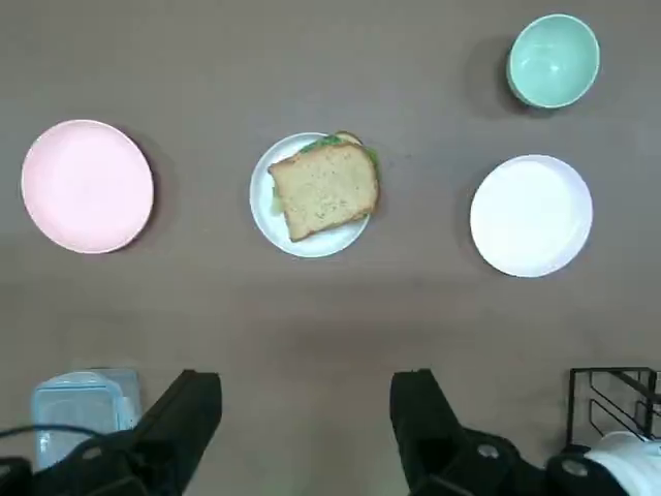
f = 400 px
<question>I want to know how far the pale-green bowl located at (x=554, y=60) is from the camera. [millimetres]</question>
<answer>Depth: 572 mm.</answer>
<question>Is point (x=177, y=49) more distant from the camera than 840 mm? (yes/no)</question>
<answer>No.</answer>
<question>Give me the direct distance from the pale plate located at (x=532, y=215) to the sandwich located at (x=322, y=190). [millimetres]</question>
<answer>I get 329 mm.</answer>
<question>What is the distance between the camera and the pink plate located at (x=87, y=186)? [millimetres]</question>
<answer>It's roughly 615 mm from the lens.</answer>
